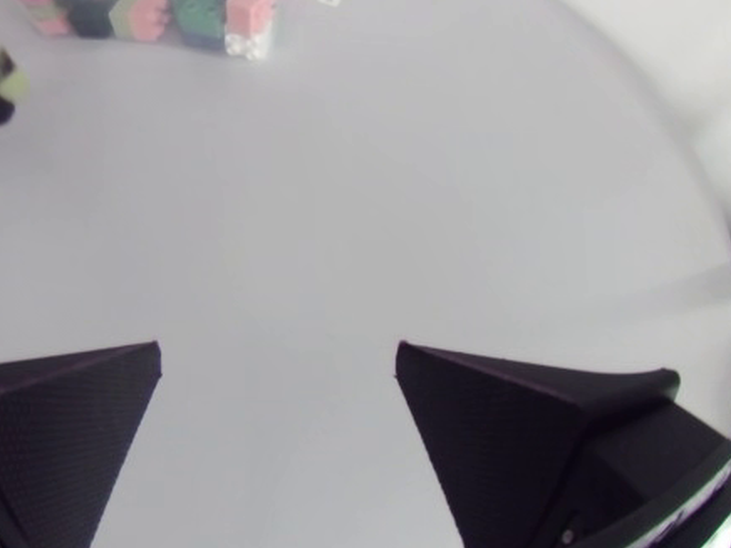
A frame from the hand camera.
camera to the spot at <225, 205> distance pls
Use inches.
8.7 inches
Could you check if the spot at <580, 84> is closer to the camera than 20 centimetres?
No
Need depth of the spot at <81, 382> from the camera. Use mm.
55 millimetres
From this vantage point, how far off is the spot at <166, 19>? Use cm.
20.0 centimetres
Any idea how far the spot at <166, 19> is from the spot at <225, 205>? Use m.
0.150 metres
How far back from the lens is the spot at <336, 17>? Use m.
0.279 metres
